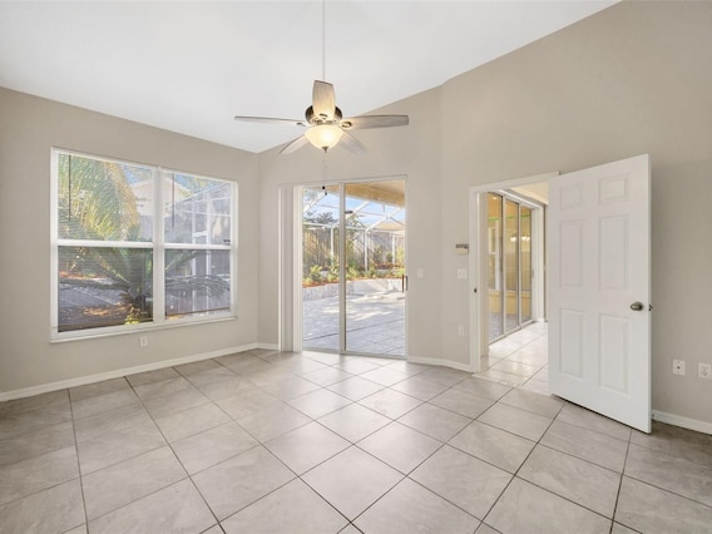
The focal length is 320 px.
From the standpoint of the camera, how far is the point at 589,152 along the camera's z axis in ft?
9.57

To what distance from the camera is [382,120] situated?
240cm

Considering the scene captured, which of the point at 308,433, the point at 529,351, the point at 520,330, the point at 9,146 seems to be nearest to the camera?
the point at 308,433

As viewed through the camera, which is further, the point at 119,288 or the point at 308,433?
the point at 119,288

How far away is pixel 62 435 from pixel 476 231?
4.18m

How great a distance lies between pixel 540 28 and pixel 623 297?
259 cm

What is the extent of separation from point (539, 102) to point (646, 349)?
244 centimetres

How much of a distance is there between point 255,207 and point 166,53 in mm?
2289

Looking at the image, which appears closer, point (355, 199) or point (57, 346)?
point (57, 346)

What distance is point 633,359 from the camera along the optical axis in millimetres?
2492

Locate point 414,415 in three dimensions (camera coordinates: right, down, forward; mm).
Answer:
(499, 1265, 2740)

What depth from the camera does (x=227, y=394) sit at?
325 centimetres

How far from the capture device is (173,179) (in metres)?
4.20

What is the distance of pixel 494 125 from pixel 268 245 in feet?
11.0

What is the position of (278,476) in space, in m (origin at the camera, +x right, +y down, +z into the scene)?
(-0.47, 1.28, 1.98)

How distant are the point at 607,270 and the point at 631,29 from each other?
203 centimetres

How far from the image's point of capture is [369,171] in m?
4.29

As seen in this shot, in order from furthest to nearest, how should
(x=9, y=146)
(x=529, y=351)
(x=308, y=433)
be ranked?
(x=529, y=351) → (x=9, y=146) → (x=308, y=433)

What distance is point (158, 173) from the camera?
4.06 metres

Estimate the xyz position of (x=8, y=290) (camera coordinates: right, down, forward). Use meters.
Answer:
(-3.30, 0.22, 3.12)

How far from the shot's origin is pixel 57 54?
2.72m

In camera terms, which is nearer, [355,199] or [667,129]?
[667,129]

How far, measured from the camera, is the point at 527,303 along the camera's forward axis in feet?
21.4
